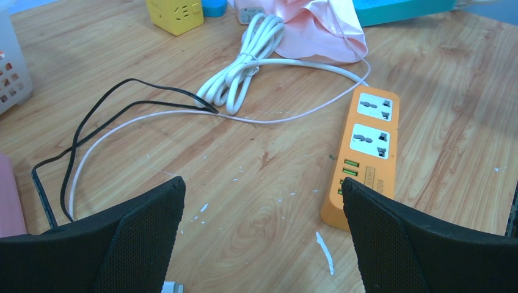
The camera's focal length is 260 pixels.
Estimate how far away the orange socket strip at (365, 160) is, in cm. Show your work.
Actual size ~ 4.9 cm
Edges: (338, 153), (395, 169)
Apparent size = sqrt((395 - 338)**2 + (169 - 153)**2) = 59 px
Depth = focal length * actual size / apparent size = 260 * 4.9 / 59 = 21.6 cm
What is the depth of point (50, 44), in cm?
37.5
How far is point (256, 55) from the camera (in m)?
0.322
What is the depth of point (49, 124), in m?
0.282
